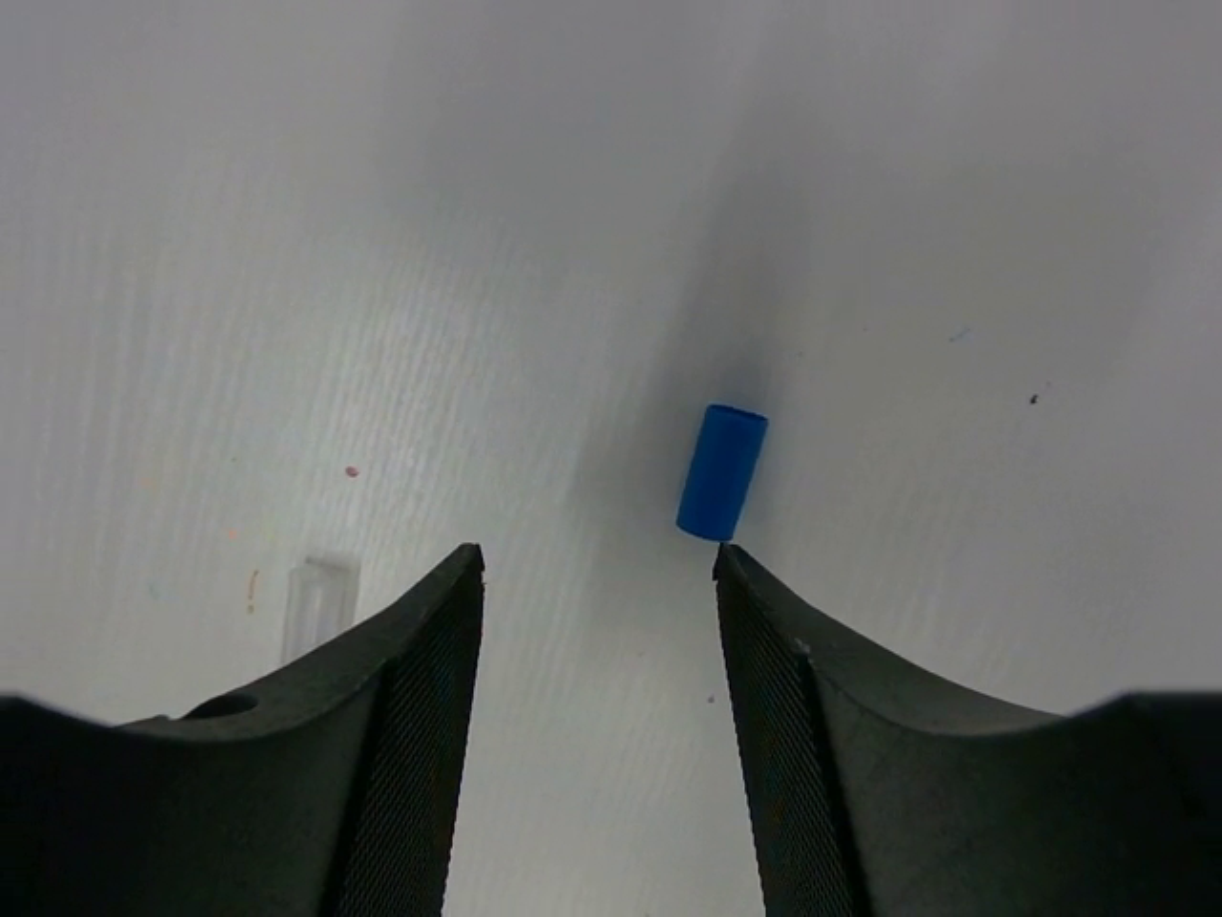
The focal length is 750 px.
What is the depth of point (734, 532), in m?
0.193
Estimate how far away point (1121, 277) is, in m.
0.176
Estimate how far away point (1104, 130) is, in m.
0.170
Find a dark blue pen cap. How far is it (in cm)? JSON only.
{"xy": [732, 430], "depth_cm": 17.7}
